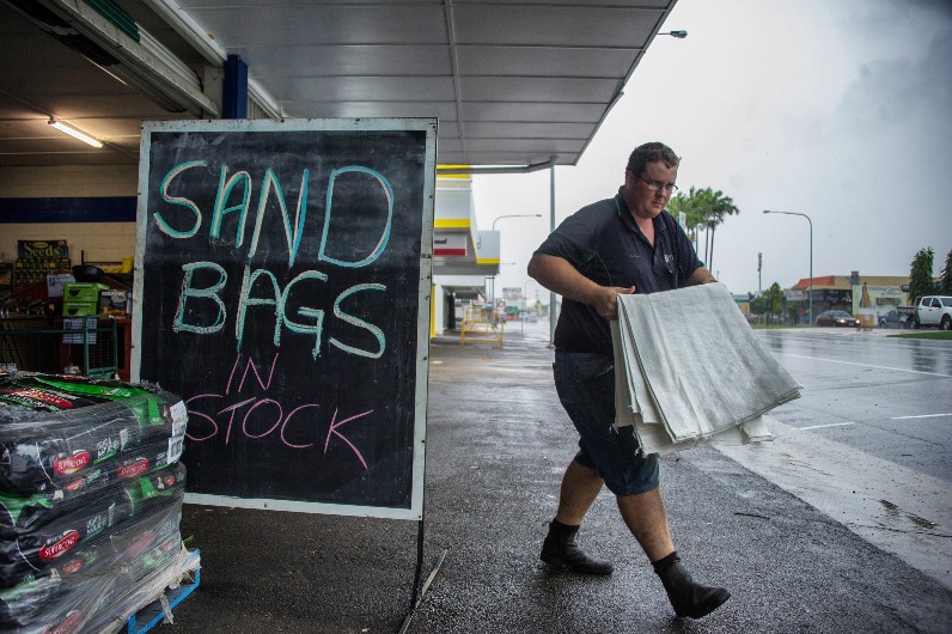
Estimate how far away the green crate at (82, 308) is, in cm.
641.8
